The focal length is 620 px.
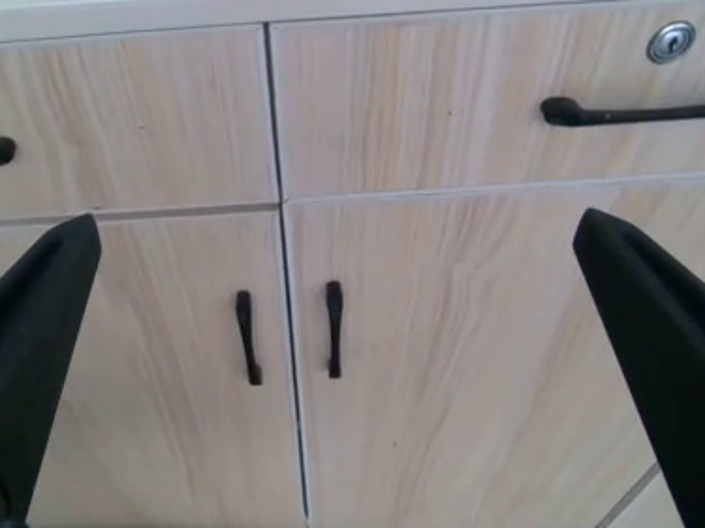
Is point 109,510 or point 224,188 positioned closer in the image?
point 224,188

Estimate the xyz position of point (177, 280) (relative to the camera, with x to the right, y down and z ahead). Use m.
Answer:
(-0.133, 0.013, 0.455)

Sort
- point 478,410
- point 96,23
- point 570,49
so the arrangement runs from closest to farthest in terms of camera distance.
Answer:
1. point 96,23
2. point 570,49
3. point 478,410

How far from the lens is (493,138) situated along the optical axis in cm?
38.8

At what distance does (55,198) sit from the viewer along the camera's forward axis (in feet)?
1.213

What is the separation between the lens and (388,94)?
1.136ft

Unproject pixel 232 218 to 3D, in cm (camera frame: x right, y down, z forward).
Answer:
(-8.2, -3.0, 40.7)

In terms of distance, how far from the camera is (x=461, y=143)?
0.386m

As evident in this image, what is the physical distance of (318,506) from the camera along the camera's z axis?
0.929 m

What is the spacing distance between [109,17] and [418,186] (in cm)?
21.5

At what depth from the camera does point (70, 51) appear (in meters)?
0.292

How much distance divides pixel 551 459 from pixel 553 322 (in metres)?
0.380

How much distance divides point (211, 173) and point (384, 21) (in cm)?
13.8

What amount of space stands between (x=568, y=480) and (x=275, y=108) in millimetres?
827

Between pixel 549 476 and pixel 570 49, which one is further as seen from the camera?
pixel 549 476

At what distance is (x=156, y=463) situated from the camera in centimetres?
77.1

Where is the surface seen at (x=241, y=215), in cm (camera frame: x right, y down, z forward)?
(-7.5, -3.2, 40.6)

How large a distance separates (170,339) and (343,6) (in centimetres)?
33.3

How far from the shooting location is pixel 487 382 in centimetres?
67.7

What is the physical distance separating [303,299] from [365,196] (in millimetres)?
125

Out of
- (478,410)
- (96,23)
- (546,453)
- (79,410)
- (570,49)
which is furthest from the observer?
(546,453)

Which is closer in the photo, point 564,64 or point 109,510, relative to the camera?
point 564,64

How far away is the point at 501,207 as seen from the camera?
1.458ft
